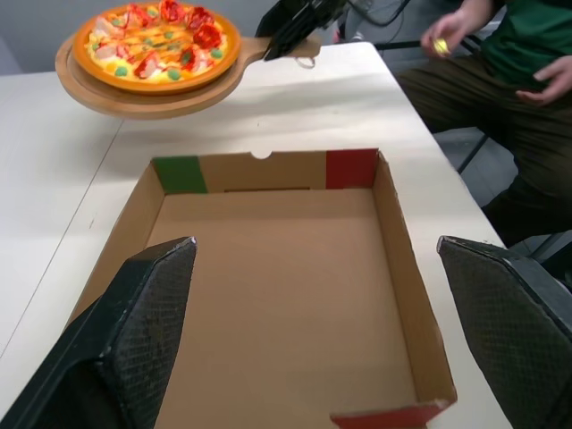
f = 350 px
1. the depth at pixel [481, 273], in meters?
About 0.081 m.
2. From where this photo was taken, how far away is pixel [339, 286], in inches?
About 10.7 in.
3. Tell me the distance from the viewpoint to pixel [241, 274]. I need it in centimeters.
About 28.0 cm.
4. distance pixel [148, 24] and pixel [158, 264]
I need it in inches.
About 15.2 in.
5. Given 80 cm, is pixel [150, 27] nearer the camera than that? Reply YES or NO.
YES.
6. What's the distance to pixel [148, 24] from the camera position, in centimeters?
About 37.0 cm.
